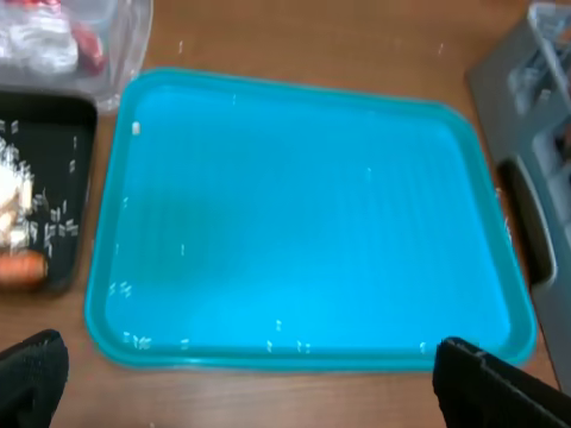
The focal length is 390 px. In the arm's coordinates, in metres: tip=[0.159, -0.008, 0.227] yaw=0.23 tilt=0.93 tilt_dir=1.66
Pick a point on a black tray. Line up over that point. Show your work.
Black tray: at (54, 138)
Going straight down, the gripper lands at: (191, 389)
Gap right in the picture ≈ -0.150 m
Gap up in the picture ≈ 0.218 m
Picture right, in the arm's axes = (cos(yaw), sin(yaw)) = (cos(0.23), sin(0.23)) = (0.974, 0.228)
Picture up, in the arm's axes = (-sin(yaw), cos(yaw)) = (-0.228, 0.974)
Move = gap right · picture right + gap up · picture up = -0.150 · (0.974, 0.228) + 0.218 · (-0.228, 0.974) = (-0.196, 0.178) m
Target = tip + move = (0.159, -0.008) + (-0.196, 0.178) = (-0.037, 0.170) m
Length of the move = √((-0.196)² + 0.178²) = 0.265 m
Lined up before the move (within 0.02 m)? 0.265 ≥ 0.02, so no
